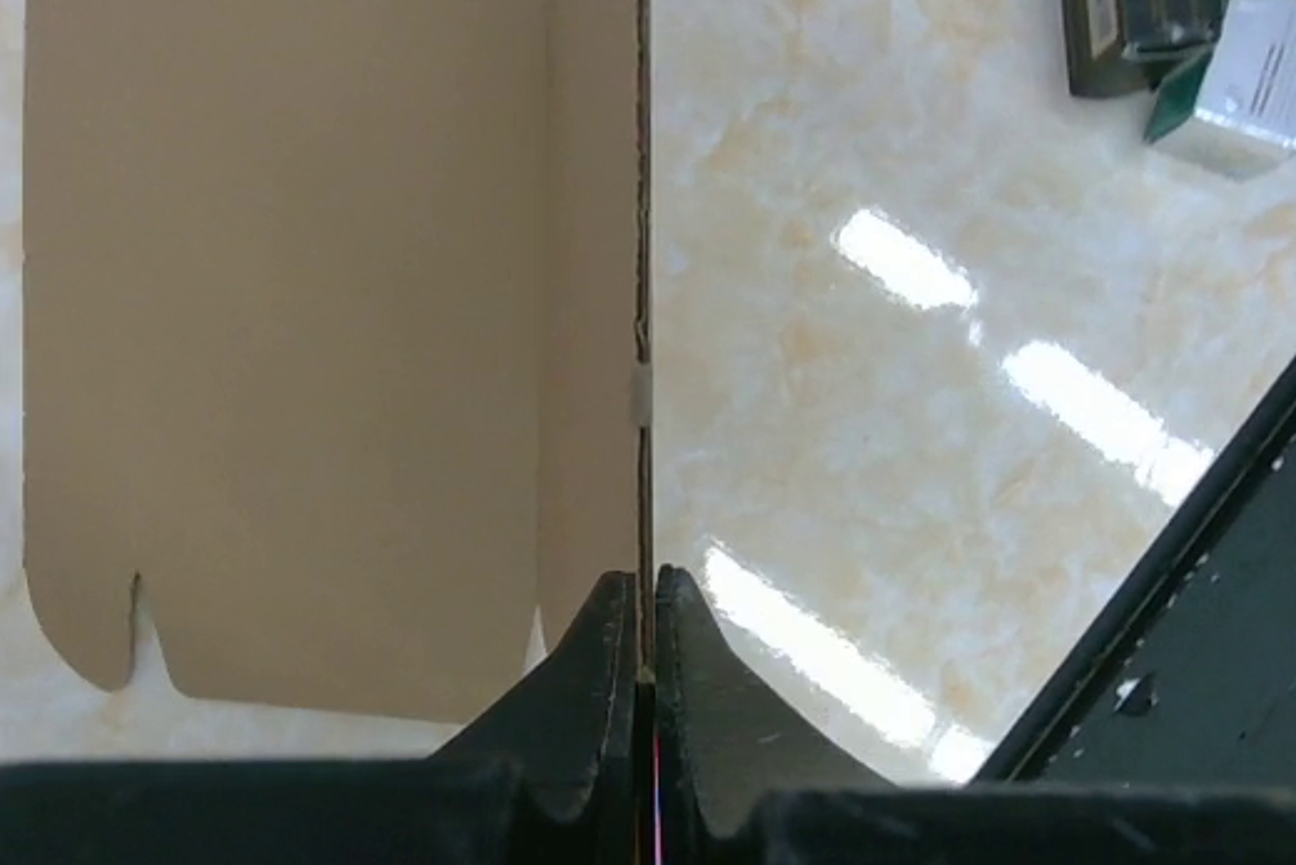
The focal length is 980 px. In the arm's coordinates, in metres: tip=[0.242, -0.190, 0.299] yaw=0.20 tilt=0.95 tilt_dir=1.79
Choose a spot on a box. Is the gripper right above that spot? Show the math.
Box: pixel (1142, 1)
Where the gripper would land: (678, 562)
Offset right in the image ≈ 0.187 m
Offset up in the image ≈ 0.223 m
Image right, in the arm's axes = (cos(yaw), sin(yaw)) = (cos(0.20), sin(0.20)) = (0.980, 0.199)
Image up, in the arm's axes = (-sin(yaw), cos(yaw)) = (-0.199, 0.980)
Move = offset right · image right + offset up · image up = 0.187 · (0.980, 0.199) + 0.223 · (-0.199, 0.980) = (0.139, 0.256) m
New position = tip + move = (0.242, -0.190) + (0.139, 0.256) = (0.381, 0.066) m
Distance to move = √(0.139² + 0.256²) = 0.291 m
Lined up (within 0.02 m)? 0.291 ≥ 0.02, so no
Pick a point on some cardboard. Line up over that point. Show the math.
Cardboard: pixel (335, 220)
Where the gripper would land: (678, 562)
Offset right in the image ≈ -0.152 m
Offset up in the image ≈ 0.151 m
Image right, in the arm's axes = (cos(yaw), sin(yaw)) = (cos(0.20), sin(0.20)) = (0.980, 0.199)
Image up, in the arm's axes = (-sin(yaw), cos(yaw)) = (-0.199, 0.980)
Move = offset right · image right + offset up · image up = -0.152 · (0.980, 0.199) + 0.151 · (-0.199, 0.980) = (-0.179, 0.118) m
New position = tip + move = (0.242, -0.190) + (-0.179, 0.118) = (0.063, -0.072) m
Distance to move = √((-0.179)² + 0.118²) = 0.214 m
Lined up before the move (within 0.02 m)? 0.214 ≥ 0.02, so no
